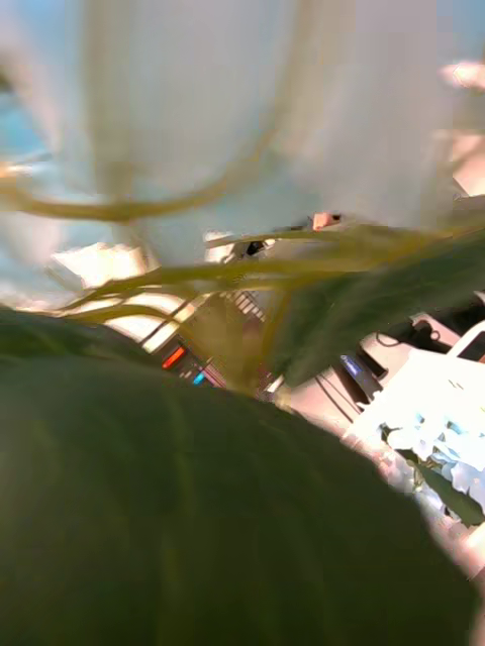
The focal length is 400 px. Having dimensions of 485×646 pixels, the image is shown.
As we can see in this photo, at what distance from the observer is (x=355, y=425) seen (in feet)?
2.133

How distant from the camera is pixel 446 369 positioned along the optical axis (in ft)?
1.794

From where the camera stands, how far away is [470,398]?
0.534 m
